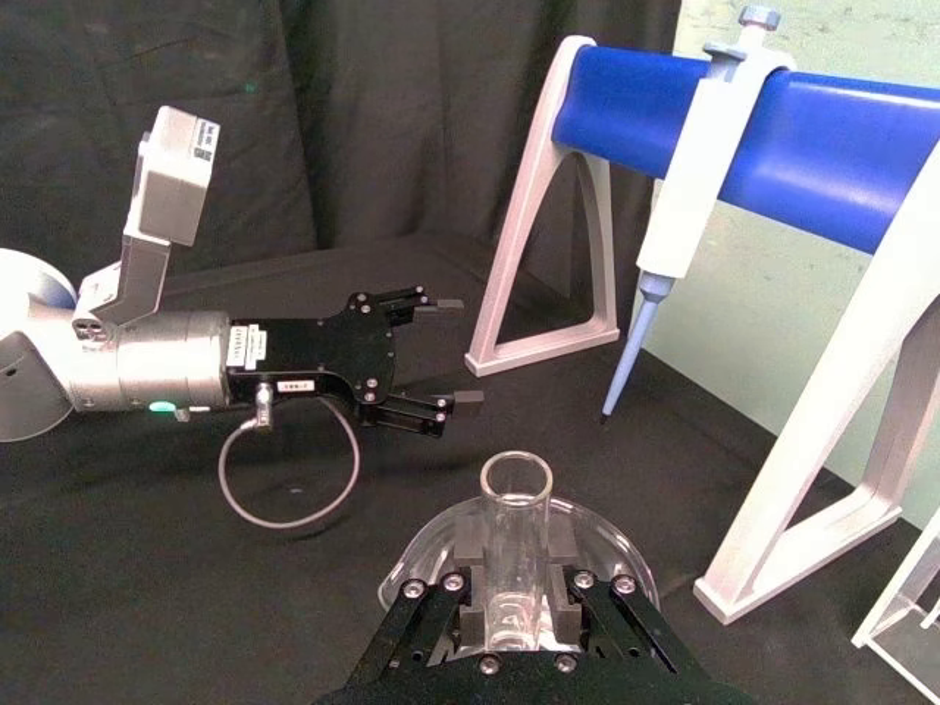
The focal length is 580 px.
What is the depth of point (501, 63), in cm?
72.9
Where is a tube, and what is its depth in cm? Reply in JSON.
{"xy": [517, 476], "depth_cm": 14.7}
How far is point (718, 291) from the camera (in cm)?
82.5
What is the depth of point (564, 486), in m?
0.416
